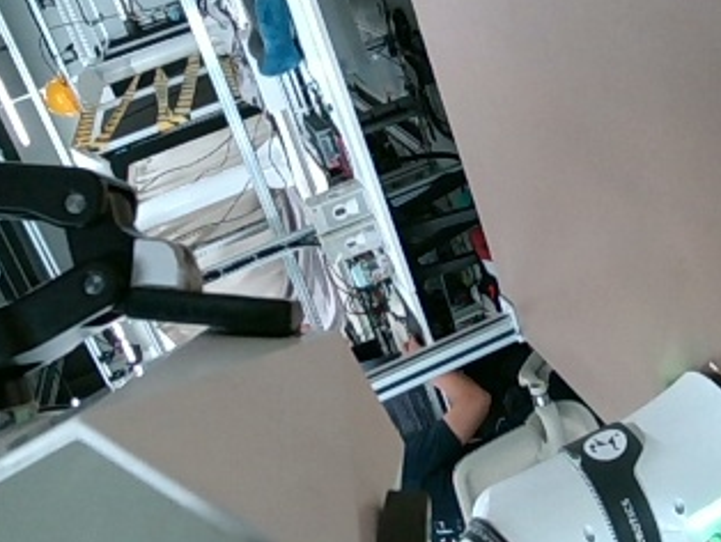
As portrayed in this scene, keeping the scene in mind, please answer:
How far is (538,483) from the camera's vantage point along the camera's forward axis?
0.74 m

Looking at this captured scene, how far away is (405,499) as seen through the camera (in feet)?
0.52

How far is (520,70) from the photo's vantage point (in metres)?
0.92

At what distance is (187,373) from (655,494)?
606mm

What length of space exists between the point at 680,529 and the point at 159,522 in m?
0.64

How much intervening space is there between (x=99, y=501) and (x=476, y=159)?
1105mm

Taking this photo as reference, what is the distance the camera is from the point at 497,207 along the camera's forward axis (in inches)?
48.21

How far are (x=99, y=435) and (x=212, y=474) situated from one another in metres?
0.02

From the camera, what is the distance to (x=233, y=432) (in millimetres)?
163

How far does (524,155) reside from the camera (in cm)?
101.4

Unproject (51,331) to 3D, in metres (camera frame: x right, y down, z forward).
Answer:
(-0.077, 0.015, 0.231)

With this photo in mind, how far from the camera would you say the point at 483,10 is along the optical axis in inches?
37.82

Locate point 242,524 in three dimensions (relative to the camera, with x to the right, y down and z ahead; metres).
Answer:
(-0.018, 0.039, 0.143)

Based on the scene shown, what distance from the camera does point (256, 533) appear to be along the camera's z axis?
142 millimetres

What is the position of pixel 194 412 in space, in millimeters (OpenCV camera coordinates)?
(-30, 25, 165)

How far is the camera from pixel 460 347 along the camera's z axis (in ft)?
5.03
